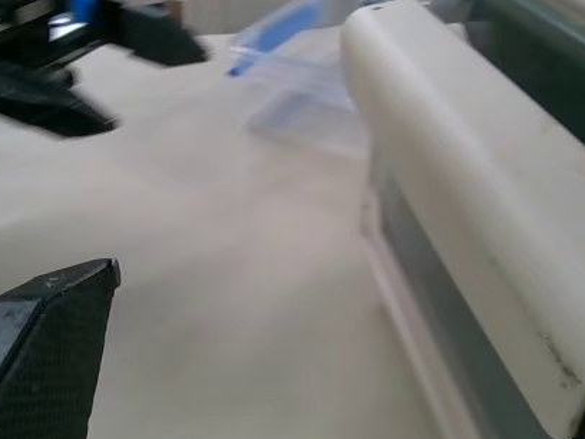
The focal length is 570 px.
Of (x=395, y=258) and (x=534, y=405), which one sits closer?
(x=534, y=405)

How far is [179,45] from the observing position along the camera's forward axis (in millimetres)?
281

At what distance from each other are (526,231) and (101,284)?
0.070m

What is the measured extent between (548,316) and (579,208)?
0.071ft

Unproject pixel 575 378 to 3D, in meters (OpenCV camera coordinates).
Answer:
(0.038, 0.021, 0.074)

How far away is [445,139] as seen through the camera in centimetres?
11.3

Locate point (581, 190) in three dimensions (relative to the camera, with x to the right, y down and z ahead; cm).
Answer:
(4.8, -0.5, 9.3)

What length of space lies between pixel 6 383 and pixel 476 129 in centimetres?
9.0

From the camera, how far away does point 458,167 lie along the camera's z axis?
4.24 inches

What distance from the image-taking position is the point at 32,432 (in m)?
0.067

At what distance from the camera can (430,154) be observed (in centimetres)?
11.7

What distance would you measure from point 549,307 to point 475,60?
7.2 centimetres

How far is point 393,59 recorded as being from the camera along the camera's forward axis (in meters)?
0.139

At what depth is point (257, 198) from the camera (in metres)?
0.394

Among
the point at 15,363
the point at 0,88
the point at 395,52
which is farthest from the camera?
the point at 0,88

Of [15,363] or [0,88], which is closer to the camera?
[15,363]

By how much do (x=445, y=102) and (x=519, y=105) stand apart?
15 millimetres

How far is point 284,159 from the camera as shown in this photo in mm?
434

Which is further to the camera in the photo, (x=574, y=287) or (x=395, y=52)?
(x=395, y=52)

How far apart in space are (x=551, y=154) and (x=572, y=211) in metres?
0.016

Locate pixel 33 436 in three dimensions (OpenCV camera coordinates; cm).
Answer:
(-3.1, 2.6, 6.8)

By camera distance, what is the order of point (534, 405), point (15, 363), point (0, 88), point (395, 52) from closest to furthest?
point (15, 363)
point (534, 405)
point (395, 52)
point (0, 88)

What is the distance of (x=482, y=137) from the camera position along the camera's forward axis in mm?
108
